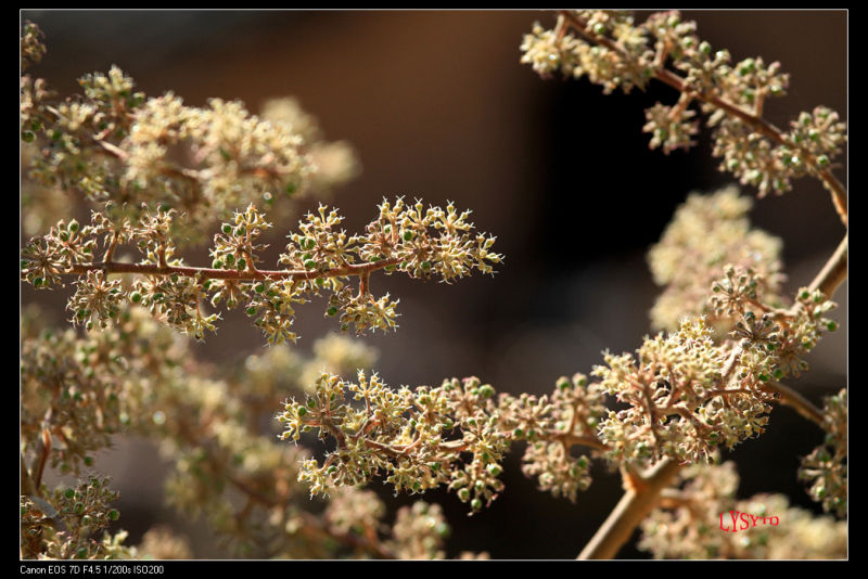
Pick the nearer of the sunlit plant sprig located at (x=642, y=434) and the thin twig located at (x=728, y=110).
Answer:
sunlit plant sprig
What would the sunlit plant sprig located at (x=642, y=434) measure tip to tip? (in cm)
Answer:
10.1
